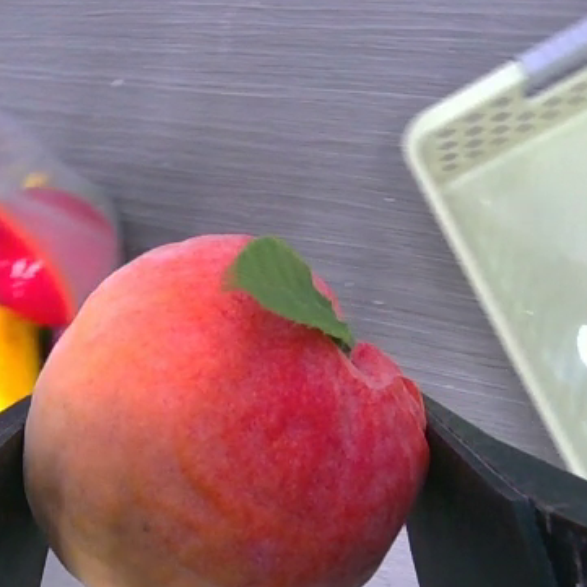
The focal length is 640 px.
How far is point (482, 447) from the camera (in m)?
0.10
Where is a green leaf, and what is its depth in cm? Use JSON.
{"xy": [270, 272], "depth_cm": 10.8}
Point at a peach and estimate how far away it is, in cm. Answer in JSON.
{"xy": [226, 467], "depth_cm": 9.3}
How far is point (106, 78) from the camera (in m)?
0.47
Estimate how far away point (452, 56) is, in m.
0.39
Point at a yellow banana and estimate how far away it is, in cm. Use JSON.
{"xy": [7, 350], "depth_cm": 35.1}
